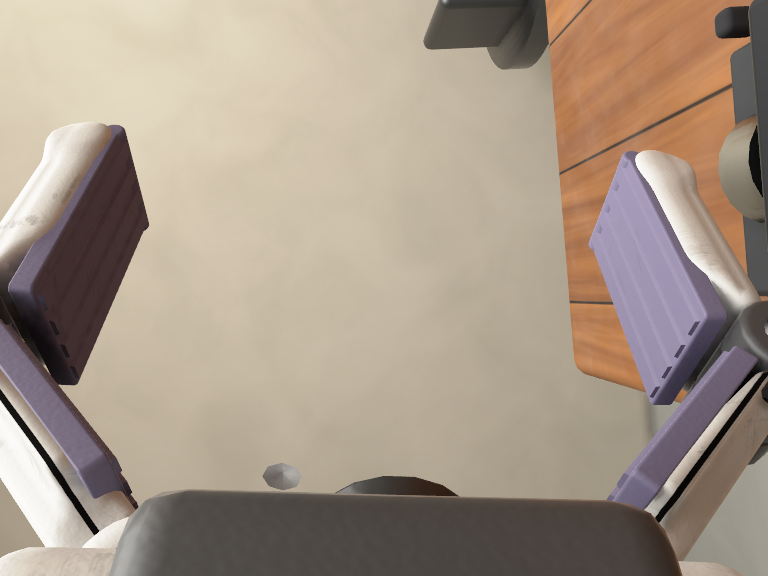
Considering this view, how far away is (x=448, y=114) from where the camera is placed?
6.682ft

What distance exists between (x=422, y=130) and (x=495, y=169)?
26.0cm

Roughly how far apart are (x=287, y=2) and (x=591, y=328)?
176.0cm

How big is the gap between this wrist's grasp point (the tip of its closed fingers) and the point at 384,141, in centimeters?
193.2

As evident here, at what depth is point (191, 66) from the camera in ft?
6.451

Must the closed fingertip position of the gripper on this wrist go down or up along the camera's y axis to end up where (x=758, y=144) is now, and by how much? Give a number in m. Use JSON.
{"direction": "up", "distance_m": 0.031}

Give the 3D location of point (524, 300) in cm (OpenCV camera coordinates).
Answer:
(44.2, 3.9, 205.2)

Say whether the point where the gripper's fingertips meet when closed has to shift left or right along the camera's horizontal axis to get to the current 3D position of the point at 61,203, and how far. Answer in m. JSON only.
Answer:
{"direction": "left", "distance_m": 0.051}

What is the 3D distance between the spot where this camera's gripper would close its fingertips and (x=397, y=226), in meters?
1.892

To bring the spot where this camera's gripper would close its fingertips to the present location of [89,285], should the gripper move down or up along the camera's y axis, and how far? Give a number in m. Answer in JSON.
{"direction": "down", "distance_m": 0.021}

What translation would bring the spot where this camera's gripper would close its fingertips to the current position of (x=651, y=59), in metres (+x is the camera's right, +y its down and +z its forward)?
(0.179, -0.130, 0.296)

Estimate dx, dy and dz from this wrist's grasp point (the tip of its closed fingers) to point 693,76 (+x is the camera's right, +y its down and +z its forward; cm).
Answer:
(18.5, -10.4, 25.1)

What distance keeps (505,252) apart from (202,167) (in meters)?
0.966

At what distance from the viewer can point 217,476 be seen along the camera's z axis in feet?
6.432

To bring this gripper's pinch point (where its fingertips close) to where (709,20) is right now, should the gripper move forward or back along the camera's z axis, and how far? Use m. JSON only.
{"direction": "forward", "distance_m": 0.232}

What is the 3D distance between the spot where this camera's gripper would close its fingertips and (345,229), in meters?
1.879

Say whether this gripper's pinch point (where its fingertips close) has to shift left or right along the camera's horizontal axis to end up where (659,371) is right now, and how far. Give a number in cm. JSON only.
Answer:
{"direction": "right", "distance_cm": 4.8}

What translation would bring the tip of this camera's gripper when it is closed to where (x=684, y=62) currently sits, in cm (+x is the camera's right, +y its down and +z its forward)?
(18.3, -11.5, 25.9)

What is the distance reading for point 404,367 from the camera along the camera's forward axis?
6.613 feet

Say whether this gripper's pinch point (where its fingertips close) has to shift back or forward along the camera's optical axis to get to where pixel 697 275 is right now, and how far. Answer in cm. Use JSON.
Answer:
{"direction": "back", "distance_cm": 3.1}
